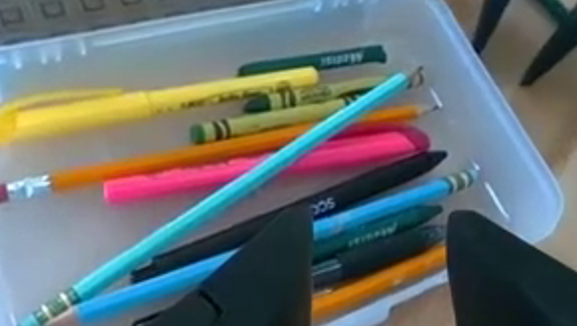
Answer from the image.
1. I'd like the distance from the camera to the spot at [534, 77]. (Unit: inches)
13.5
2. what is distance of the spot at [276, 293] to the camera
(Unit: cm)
7.8
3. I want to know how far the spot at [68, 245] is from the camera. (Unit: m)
0.247
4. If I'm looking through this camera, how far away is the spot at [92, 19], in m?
0.295
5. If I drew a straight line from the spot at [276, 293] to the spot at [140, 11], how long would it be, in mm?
250
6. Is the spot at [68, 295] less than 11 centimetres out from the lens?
no
